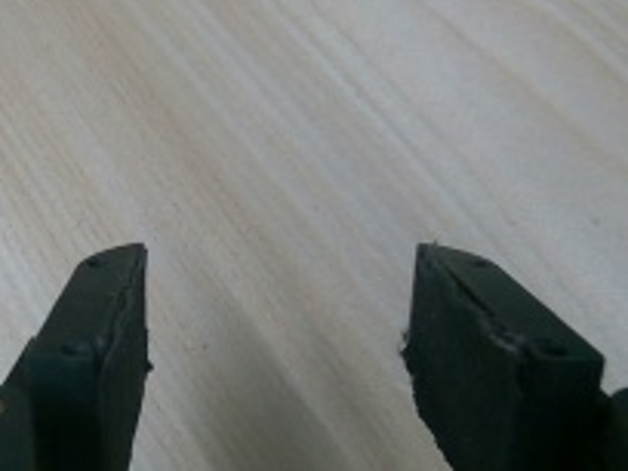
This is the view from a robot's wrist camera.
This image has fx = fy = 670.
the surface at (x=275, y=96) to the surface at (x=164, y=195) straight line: 34 mm
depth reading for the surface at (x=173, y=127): 148 mm
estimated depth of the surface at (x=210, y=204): 142 mm
